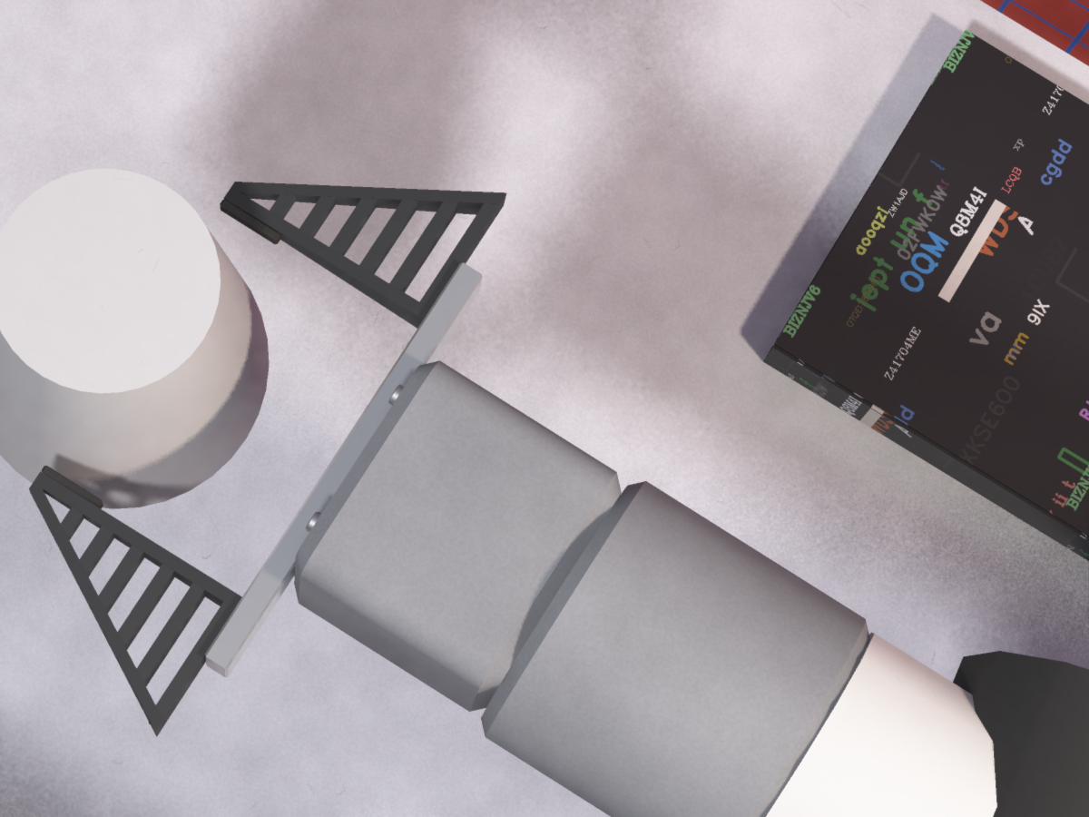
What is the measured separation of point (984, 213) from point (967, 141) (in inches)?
0.94

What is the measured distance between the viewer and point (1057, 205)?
48.96 inches

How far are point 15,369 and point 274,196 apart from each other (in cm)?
7.9

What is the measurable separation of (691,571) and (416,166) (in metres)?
0.390

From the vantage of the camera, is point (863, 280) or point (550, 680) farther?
point (863, 280)

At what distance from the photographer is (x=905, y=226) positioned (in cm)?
123.6

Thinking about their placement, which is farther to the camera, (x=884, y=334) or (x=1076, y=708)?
(x=884, y=334)

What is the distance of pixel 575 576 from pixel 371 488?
0.049 meters

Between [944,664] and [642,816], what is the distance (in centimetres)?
35.8

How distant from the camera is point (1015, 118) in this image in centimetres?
124.9

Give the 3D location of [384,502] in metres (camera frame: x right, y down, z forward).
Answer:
(-0.035, 0.021, 0.876)

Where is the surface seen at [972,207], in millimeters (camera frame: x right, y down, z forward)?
(133, -62, 1240)

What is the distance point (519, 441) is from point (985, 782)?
12.6 cm

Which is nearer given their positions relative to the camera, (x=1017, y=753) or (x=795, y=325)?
(x=1017, y=753)

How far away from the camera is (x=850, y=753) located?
2.845 feet

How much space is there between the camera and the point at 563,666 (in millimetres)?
869

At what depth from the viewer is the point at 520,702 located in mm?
875

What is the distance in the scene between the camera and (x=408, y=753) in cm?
120.0

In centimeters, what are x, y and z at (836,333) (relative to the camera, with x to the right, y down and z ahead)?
(8.9, -2.3, 122.6)

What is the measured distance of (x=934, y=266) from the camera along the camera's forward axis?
1234 mm

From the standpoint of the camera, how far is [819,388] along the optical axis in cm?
123.4
